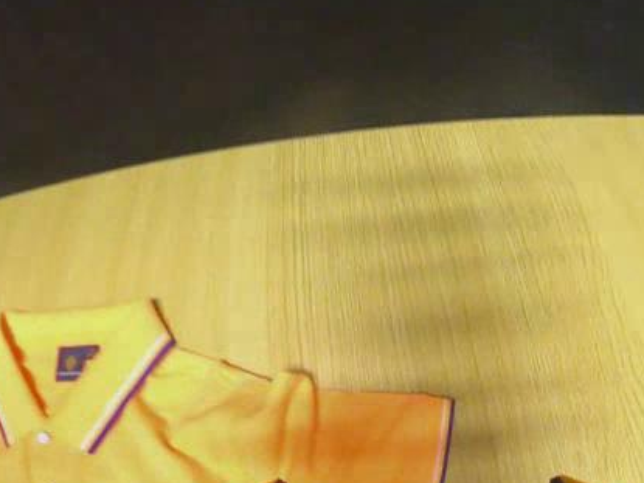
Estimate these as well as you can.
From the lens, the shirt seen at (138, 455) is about 10.8 inches away.
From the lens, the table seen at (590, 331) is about 11.1 inches away.
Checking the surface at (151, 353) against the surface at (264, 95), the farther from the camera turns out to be the surface at (264, 95).
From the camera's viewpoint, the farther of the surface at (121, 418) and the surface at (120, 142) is the surface at (120, 142).
